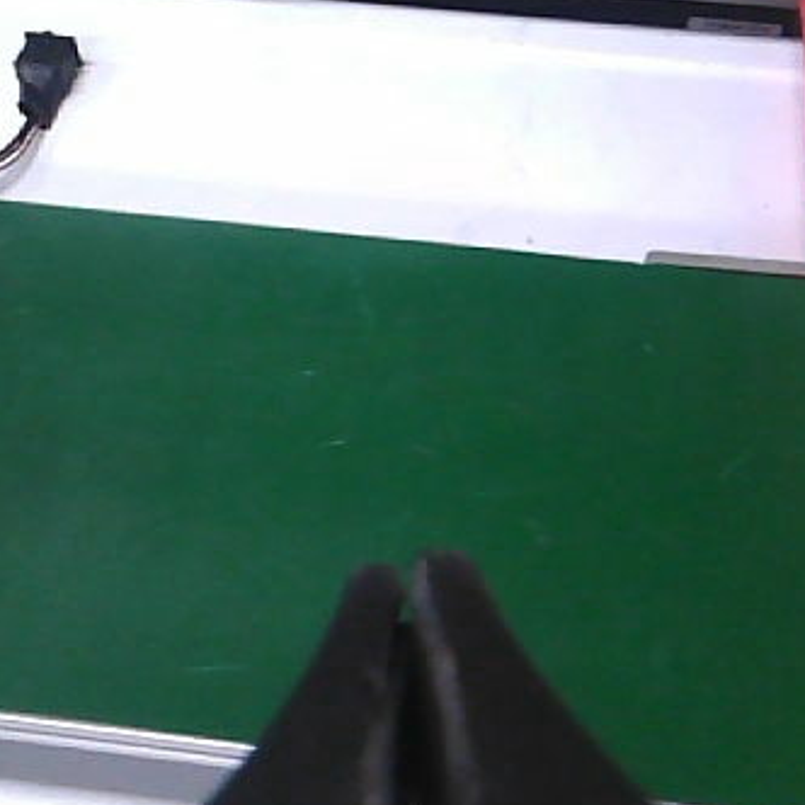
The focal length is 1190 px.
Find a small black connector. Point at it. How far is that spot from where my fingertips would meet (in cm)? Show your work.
Where the fingertips would meet: at (430, 656), depth ≈ 11.7 cm
Small black connector: at (49, 64), depth ≈ 47.0 cm
Forward = object depth - fingertip depth = 47.0 - 11.7 = 35.3 cm
Right of the fingertips ≈ -14.0 cm
Down from the fingertips ≈ -13.6 cm
Distance = √(forward² + right² + down²) = √(35.3² + (-14.0)² + (-13.6)²) = 40.3 cm
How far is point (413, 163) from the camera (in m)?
0.456
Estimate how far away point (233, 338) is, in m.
0.331
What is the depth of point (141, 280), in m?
0.342
